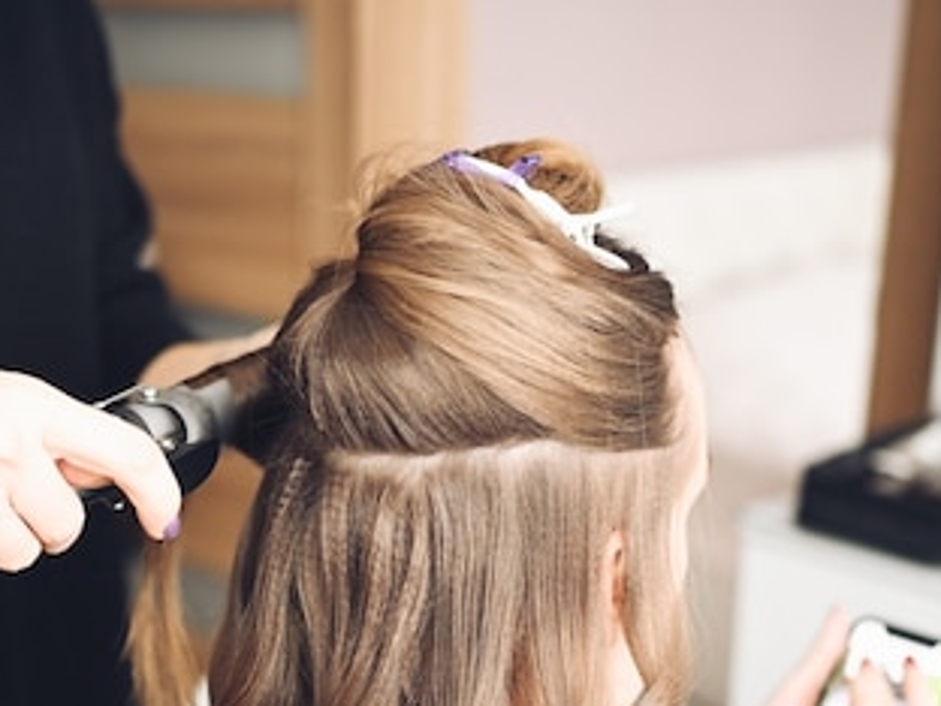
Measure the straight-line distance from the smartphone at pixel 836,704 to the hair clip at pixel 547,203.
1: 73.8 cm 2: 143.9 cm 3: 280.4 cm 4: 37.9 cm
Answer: 4
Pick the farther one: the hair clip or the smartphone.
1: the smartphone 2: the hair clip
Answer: 1
